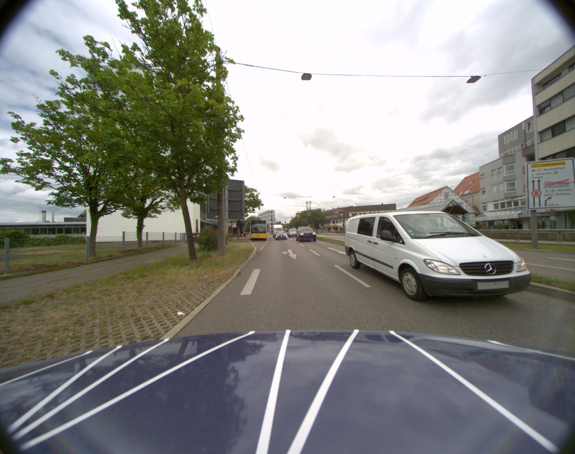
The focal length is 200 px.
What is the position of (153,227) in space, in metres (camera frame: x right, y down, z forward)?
(-18.34, -0.23, 27.39)

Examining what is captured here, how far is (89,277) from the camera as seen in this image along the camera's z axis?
6909 mm

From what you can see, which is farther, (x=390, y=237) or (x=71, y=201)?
(x=71, y=201)

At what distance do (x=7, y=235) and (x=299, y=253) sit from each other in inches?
1432

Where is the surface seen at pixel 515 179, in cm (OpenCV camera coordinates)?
(3776, -827, 3359)

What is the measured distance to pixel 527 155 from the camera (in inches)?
1243

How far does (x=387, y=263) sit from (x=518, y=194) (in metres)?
45.9

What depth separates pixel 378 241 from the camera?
236 inches

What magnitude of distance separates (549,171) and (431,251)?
51.4 ft

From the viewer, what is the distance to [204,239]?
11.6m

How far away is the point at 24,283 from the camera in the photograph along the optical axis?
20.3ft

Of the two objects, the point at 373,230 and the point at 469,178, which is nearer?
the point at 373,230

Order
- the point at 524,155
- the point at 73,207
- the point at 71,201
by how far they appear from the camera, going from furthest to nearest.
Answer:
the point at 524,155 → the point at 71,201 → the point at 73,207

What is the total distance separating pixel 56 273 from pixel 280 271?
812 cm

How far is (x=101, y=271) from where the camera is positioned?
25.6 feet

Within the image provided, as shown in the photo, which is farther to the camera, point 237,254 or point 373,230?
point 237,254

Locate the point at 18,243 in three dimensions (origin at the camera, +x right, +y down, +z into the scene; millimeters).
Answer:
(-33697, 1729, 25173)

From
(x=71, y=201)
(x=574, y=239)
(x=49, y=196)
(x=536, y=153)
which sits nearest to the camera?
(x=49, y=196)

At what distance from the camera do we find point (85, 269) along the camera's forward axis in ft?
27.1

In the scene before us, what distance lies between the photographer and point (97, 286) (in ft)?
18.9

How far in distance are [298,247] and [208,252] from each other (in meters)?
7.91

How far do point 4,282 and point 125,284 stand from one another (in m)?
3.66

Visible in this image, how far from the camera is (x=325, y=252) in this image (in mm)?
13249
